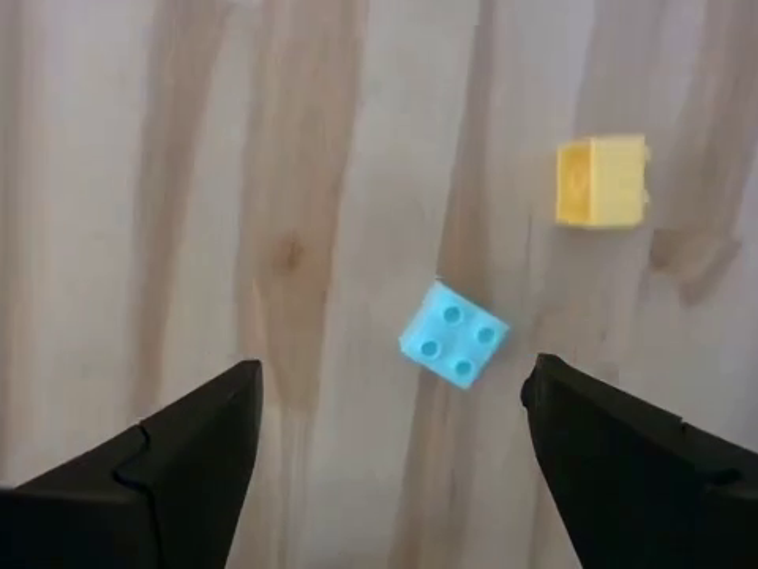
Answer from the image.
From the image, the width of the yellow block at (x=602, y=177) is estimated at 1.4 inches.
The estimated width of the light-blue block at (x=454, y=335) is 1.4 inches.
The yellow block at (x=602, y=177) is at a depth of 7.3 inches.
